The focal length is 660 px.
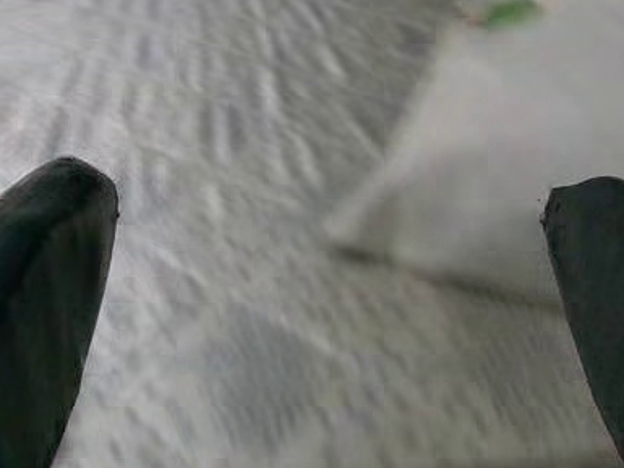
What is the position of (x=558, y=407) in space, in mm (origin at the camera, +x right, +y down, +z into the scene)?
(128, 90, 364)

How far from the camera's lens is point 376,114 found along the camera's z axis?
1.977ft

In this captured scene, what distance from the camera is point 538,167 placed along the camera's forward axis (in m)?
0.36

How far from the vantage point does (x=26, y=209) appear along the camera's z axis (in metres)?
0.07

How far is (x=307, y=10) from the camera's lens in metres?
0.80

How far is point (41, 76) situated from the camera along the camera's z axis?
0.66 meters

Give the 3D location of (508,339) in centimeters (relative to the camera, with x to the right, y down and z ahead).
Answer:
(11.3, 6.0, 39.8)

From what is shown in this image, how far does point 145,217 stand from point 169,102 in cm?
17.6

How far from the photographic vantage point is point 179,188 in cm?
51.3

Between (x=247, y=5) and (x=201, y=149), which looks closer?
(x=201, y=149)

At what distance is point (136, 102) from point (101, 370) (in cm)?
31.8

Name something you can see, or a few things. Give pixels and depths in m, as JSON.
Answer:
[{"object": "pillow", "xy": [605, 107], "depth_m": 0.362}]

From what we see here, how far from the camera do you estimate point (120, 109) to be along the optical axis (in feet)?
2.00

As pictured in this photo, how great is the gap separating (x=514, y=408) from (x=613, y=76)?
0.19 meters

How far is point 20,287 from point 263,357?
0.33m

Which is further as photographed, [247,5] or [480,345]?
[247,5]

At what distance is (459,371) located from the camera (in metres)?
0.38

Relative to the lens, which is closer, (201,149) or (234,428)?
(234,428)
